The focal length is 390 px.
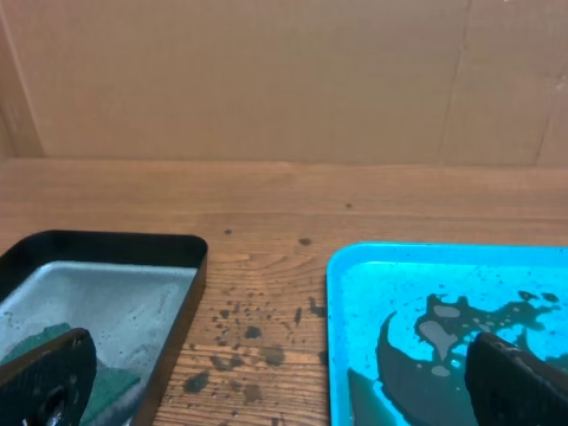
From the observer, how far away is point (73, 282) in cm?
36.0

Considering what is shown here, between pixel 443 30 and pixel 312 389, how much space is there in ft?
1.578

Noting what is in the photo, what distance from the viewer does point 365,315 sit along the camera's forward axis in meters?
0.322

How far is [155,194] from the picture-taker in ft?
1.750

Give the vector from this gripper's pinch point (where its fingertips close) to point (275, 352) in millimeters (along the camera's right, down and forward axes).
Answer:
(-5, 73, 201)

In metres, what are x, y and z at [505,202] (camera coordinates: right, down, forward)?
(0.284, -0.013, 0.490)

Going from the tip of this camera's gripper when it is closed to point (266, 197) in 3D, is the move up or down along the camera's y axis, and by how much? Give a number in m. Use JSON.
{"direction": "up", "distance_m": 0.055}

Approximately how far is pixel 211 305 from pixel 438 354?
0.620 feet

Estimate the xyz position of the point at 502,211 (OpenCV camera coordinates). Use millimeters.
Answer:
(268, -2, 470)

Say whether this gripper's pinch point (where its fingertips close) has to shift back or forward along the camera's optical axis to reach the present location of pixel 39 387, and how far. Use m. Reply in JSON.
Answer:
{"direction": "back", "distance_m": 0.020}

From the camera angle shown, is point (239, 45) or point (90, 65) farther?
point (90, 65)

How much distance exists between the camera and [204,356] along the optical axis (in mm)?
293

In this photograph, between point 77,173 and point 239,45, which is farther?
point 77,173

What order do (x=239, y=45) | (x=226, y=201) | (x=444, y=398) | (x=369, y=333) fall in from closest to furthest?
(x=444, y=398) < (x=369, y=333) < (x=226, y=201) < (x=239, y=45)

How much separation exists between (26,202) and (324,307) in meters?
0.440

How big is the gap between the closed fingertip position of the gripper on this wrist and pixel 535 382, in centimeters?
5.4

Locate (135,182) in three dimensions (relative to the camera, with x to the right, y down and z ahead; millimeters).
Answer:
(-219, -44, 566)

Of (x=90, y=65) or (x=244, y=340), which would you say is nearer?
(x=244, y=340)

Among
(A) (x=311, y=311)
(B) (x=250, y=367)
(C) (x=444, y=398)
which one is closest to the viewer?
(C) (x=444, y=398)

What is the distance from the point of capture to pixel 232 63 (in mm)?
559

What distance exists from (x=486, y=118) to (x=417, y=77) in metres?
0.122

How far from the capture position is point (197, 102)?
0.594 metres

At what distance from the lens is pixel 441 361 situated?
0.917 feet

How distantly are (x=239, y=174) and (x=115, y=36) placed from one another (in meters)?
0.271

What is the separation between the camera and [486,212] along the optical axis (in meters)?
0.471

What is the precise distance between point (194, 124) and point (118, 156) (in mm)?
153

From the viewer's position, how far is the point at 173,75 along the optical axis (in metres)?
0.577
